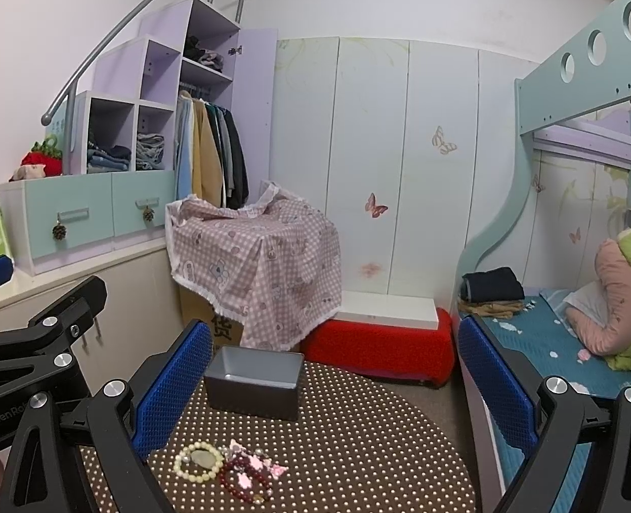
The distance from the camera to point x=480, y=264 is 159 cm.
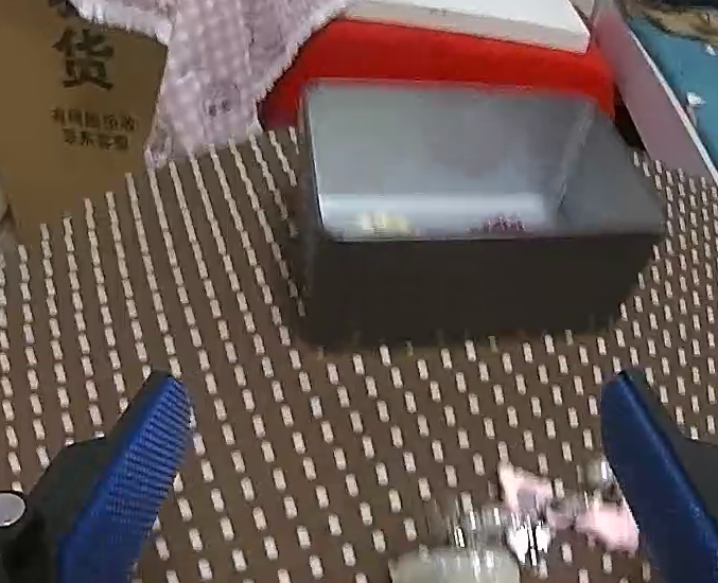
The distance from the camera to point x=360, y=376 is 27 cm.
